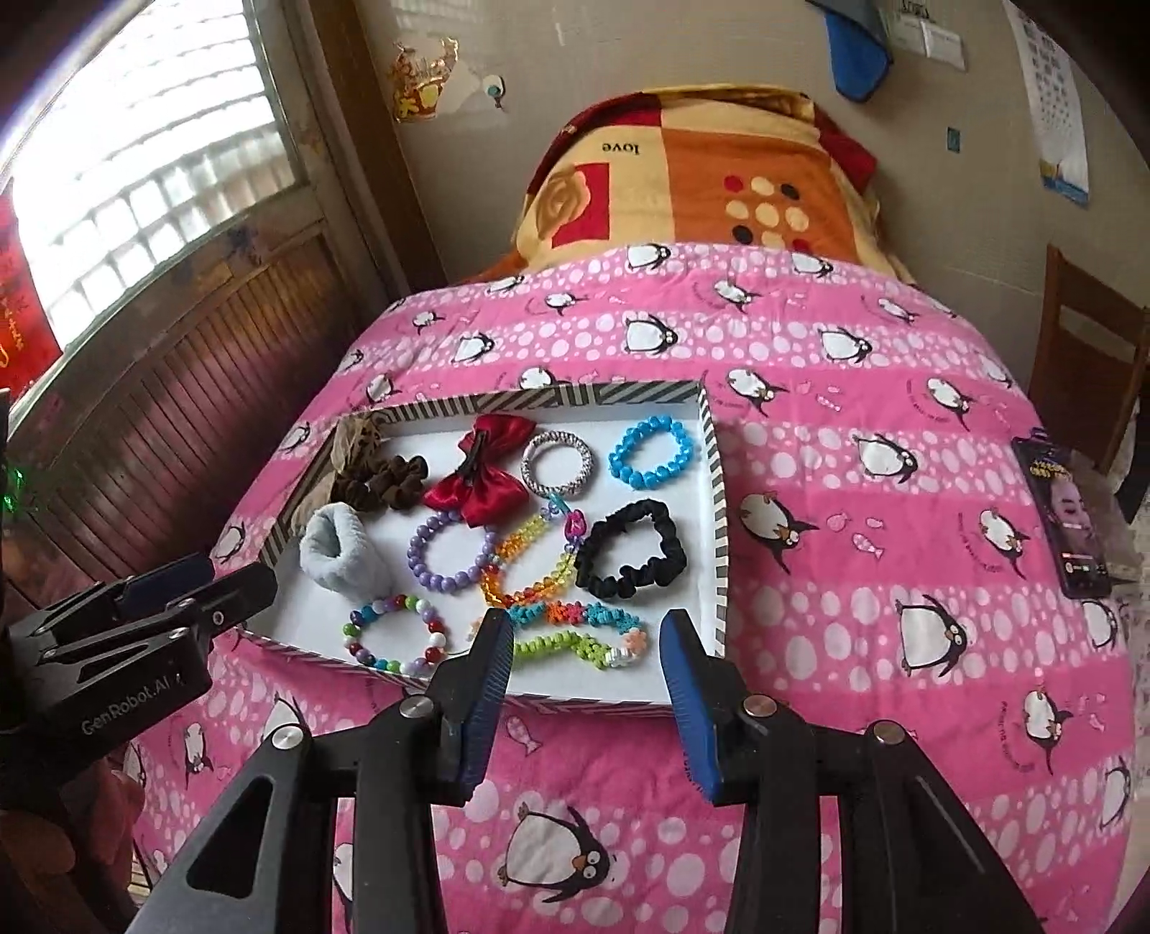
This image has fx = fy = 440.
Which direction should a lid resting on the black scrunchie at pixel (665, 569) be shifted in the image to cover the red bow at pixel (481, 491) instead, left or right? Left
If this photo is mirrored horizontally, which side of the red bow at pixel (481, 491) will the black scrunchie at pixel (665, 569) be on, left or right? Left
